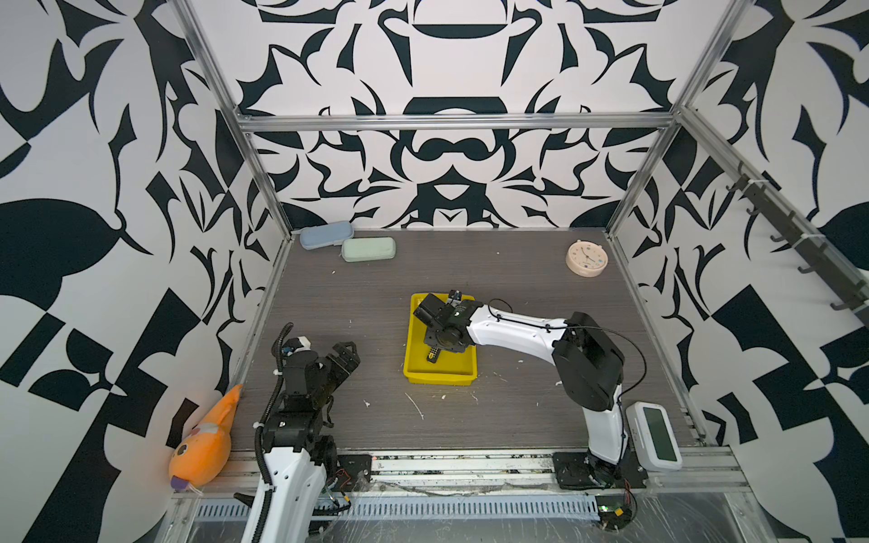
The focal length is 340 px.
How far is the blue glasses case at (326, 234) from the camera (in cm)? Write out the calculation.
Endpoints: (299, 240), (353, 229)
Actual size ≈ 18.4 cm
Size in pixels = sqrt((353 - 299)^2 + (240 - 229)^2) = 55 px
Distance from the camera = focal length * actual size / size in pixels = 340 * 18.4 / 55 = 113.7 cm
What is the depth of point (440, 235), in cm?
123.4
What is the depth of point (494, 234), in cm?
126.8
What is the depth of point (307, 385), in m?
0.612
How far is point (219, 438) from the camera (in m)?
0.719
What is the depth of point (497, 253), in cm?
116.9
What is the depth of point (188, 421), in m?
0.782
